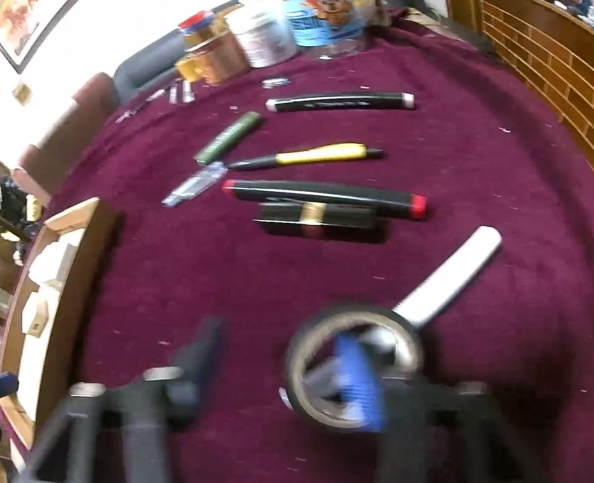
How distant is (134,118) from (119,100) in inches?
50.43

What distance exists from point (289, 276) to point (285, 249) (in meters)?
0.020

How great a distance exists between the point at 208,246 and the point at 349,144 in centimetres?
13.4

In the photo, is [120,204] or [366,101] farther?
[120,204]

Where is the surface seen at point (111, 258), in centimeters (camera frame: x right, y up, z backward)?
(-19.5, -1.7, -23.6)

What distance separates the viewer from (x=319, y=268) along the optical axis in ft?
0.528

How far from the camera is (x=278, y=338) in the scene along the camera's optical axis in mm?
146

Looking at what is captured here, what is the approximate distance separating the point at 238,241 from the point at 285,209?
4.5 cm

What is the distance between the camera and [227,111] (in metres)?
0.312

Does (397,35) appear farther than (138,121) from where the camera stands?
No

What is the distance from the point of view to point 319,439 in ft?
0.359

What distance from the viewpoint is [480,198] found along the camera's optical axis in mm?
149

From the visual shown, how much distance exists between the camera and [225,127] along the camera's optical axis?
0.288m

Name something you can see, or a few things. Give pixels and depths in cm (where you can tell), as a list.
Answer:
- green lighter (227, 138): 25.6 cm
- yellow pen (319, 153): 20.4 cm
- black marker (341, 101): 23.2 cm
- white marker (454, 271): 12.3 cm
- tape roll (306, 384)
- red-capped marker (323, 194): 17.2 cm

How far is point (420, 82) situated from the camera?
0.741ft

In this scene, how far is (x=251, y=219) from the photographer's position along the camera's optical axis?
0.649 feet

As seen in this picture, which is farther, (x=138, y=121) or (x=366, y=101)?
(x=138, y=121)

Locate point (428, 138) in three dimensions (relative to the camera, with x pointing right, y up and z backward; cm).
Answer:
(10.7, 8.4, -18.8)
